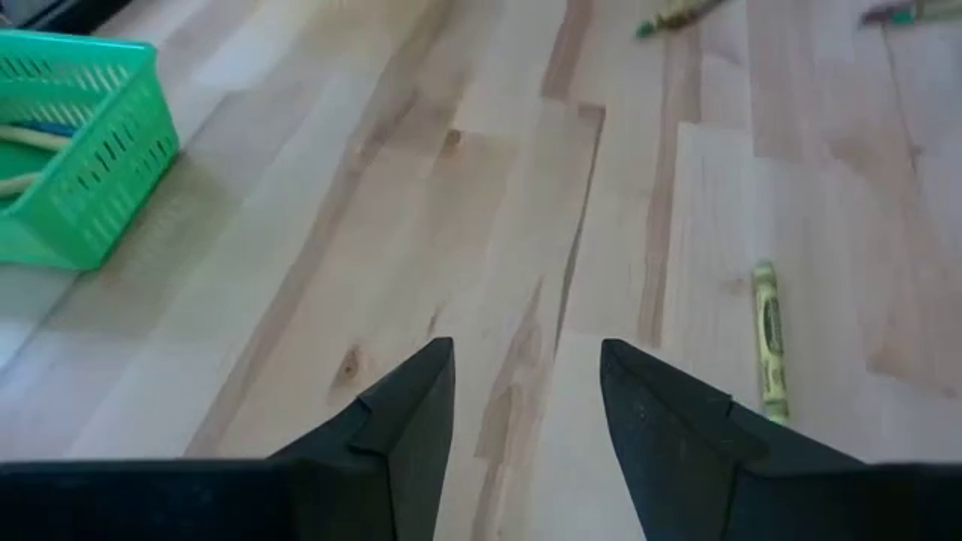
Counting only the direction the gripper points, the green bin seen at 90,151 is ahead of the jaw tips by 12 centimeters.
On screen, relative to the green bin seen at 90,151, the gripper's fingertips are lower.
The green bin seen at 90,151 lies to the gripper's left.
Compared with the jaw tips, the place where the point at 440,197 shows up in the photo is higher.
